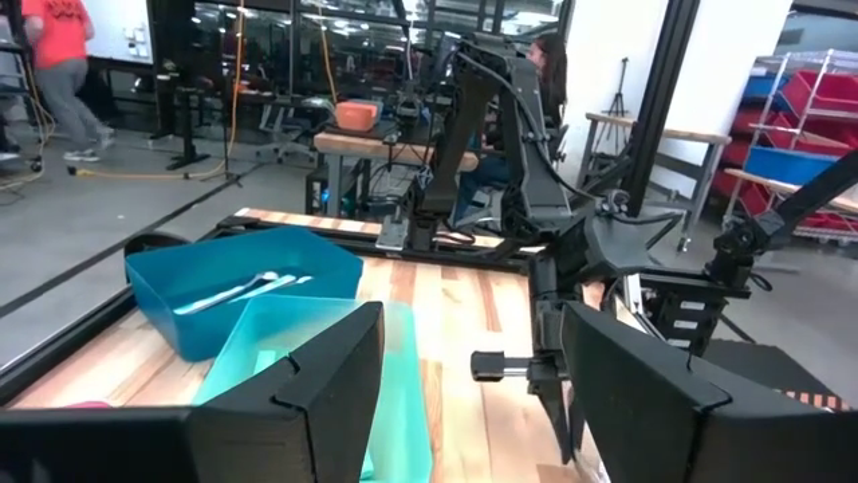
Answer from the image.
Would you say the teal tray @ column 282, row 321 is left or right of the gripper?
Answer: left
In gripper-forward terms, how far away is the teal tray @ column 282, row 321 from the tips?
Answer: 34.3 cm
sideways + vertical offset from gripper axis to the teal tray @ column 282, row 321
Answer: left by 18.6 cm, then down by 19.7 cm
